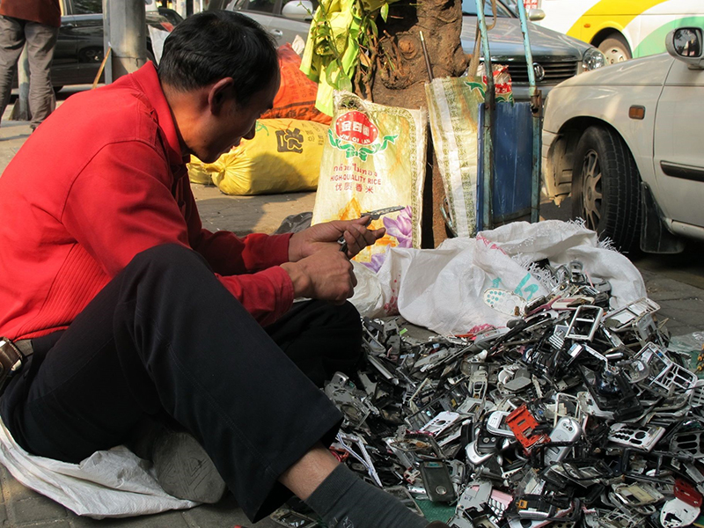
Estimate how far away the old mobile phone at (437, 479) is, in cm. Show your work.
Edge pixels: (431, 460), (444, 503)
Physical span across the view ≈ 13.4 cm
Span in pixels = sqrt((444 - 431)^2 + (503 - 460)^2) = 45 px
Focal length ≈ 690 px
Depth = focal length * physical span / span in pixels = 690 * 13.4 / 45 = 205.5 cm
